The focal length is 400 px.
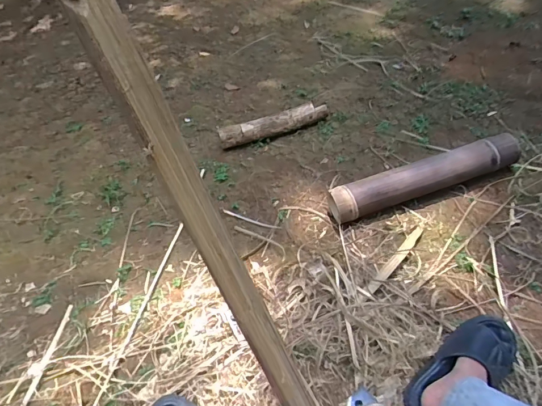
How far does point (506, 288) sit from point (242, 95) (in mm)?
1305

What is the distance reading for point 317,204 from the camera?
4.014 feet

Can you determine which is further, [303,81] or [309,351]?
[303,81]

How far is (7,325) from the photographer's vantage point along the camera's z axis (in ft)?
3.445

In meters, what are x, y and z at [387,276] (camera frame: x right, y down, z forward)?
(0.286, 0.181, 0.975)

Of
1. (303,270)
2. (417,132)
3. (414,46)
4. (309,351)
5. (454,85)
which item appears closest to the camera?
(309,351)

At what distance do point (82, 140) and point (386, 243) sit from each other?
1299mm

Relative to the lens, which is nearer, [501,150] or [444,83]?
[501,150]

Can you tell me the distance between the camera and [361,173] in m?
1.297

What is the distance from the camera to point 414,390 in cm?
77.2

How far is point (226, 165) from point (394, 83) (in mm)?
877

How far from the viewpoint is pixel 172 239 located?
3.937 feet

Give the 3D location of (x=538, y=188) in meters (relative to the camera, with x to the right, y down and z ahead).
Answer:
(0.750, -0.040, 1.110)

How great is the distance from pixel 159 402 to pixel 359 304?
1.551ft

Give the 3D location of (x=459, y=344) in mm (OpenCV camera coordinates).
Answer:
(372, 280, 782)

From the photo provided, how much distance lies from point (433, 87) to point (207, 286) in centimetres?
129.1

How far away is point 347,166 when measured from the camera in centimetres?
133.8

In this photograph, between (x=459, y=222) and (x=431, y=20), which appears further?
(x=431, y=20)

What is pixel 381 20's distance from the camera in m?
2.223

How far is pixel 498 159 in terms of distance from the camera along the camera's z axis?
3.781 feet

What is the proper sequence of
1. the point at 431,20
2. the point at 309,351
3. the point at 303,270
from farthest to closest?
1. the point at 431,20
2. the point at 303,270
3. the point at 309,351

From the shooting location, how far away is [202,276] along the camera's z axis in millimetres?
1062

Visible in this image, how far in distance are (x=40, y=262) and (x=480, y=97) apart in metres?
1.683
